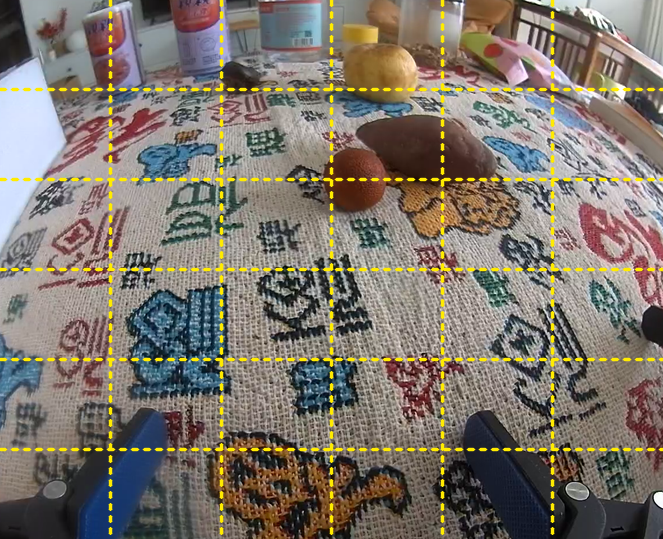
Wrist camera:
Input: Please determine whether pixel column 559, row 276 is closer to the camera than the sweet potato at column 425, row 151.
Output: Yes.
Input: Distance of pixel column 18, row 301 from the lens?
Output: That's 13.6 cm.
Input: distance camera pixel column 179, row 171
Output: That's 21.2 cm.
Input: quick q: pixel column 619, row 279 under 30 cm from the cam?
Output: Yes.
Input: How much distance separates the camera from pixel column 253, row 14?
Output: It's 203.4 cm away.
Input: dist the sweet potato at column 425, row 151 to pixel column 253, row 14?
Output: I'd say 262.0 cm.
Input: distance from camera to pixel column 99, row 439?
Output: I'd estimate 9.7 cm.
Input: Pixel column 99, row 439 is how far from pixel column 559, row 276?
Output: 21.8 cm
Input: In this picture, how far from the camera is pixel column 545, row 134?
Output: That's 28.9 cm.
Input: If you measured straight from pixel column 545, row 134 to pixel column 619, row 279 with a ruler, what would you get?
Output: Best guess: 19.3 cm.
